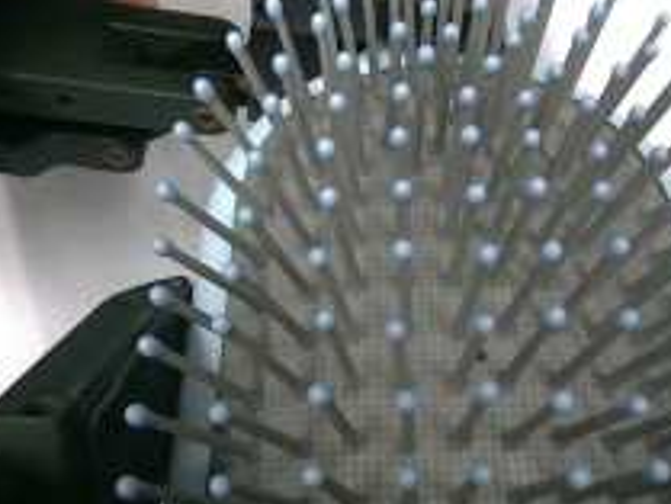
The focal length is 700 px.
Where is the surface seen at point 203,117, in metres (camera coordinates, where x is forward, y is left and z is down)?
(0.135, 0.024, -0.025)

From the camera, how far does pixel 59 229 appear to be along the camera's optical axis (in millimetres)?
175

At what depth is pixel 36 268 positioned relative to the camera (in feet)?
0.57

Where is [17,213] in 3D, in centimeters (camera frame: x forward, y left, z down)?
(17.8, 7.7, -0.9)

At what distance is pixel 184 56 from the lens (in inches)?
5.17

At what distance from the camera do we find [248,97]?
5.32 inches

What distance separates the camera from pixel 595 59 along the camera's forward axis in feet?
0.54

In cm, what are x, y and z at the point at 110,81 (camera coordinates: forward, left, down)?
(12.7, 3.9, -2.9)

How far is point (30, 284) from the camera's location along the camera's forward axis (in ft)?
0.57

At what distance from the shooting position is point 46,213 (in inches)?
6.96

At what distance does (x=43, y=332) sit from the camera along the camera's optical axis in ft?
0.56

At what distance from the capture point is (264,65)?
0.12m
